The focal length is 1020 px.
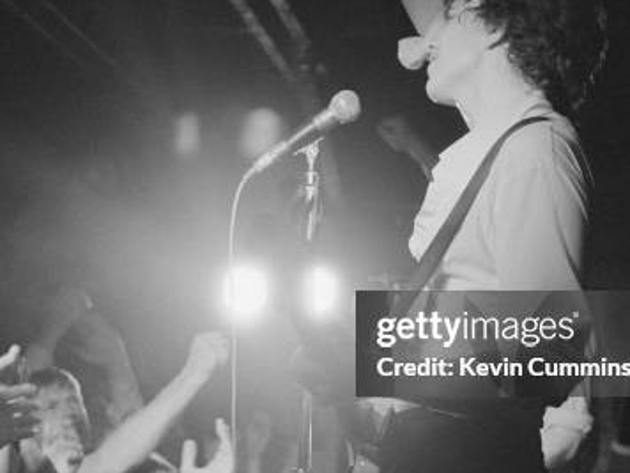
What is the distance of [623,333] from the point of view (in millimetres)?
4227

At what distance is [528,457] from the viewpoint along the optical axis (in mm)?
2047

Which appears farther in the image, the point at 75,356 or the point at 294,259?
the point at 75,356

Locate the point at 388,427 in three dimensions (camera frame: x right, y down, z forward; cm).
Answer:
(15, 39, 213)

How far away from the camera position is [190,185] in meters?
4.63

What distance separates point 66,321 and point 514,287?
7.32 ft

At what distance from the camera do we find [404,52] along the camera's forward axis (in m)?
2.79

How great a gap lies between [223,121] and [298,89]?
1.24 feet

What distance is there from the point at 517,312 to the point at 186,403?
2.55 meters

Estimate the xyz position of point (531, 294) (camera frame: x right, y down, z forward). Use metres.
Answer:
(0.44, 0.12, 2.13)

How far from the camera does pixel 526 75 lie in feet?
8.03

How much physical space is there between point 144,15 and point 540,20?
2229 mm

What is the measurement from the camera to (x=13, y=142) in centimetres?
358

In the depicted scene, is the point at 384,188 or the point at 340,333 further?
the point at 384,188

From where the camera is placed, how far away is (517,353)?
6.89 ft

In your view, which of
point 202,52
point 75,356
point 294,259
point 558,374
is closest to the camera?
point 558,374

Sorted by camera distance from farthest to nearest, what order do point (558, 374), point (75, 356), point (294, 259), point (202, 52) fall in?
point (202, 52) → point (75, 356) → point (294, 259) → point (558, 374)

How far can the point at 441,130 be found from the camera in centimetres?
430

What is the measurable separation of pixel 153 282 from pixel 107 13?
3.87 ft

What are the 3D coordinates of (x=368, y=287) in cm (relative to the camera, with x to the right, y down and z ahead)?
(13, 13, 252)

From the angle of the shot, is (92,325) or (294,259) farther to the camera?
(92,325)

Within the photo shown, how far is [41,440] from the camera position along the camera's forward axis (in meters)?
3.52

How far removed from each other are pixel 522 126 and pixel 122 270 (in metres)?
2.47
